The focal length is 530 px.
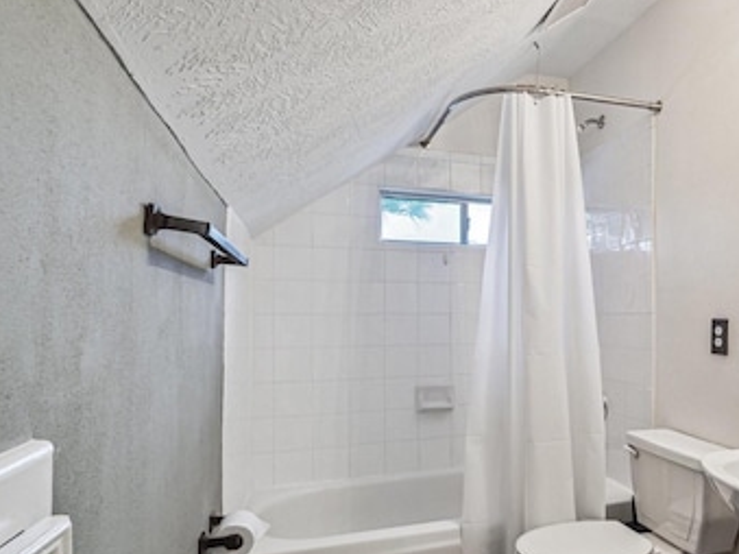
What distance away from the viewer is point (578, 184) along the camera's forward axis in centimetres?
190

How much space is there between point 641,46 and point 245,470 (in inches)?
98.6

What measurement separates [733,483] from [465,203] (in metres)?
2.14

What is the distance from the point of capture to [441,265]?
2.82m

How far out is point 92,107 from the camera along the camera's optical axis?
0.73 metres

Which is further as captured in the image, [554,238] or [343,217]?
[343,217]

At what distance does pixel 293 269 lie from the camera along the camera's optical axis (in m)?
2.72

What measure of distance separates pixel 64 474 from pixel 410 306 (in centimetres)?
220

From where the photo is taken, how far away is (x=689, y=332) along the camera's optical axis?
68.0 inches

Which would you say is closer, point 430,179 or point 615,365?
point 615,365

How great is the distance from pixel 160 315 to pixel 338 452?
1848 mm

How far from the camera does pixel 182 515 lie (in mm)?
1184

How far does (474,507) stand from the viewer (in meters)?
1.85

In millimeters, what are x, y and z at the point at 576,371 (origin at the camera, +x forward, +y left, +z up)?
(1846, -788, -359)

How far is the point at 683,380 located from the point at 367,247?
64.2 inches

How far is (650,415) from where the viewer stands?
193cm

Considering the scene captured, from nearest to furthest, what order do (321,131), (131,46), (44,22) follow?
(44,22), (131,46), (321,131)

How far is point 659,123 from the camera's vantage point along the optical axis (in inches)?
77.7

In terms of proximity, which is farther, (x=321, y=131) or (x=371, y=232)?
(x=371, y=232)

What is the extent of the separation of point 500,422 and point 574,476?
0.35m

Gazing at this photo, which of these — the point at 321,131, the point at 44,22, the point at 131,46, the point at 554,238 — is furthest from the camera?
the point at 554,238

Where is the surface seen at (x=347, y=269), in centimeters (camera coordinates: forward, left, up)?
(275, 7, 3)

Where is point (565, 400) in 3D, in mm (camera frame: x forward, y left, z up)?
(1778, -719, -449)
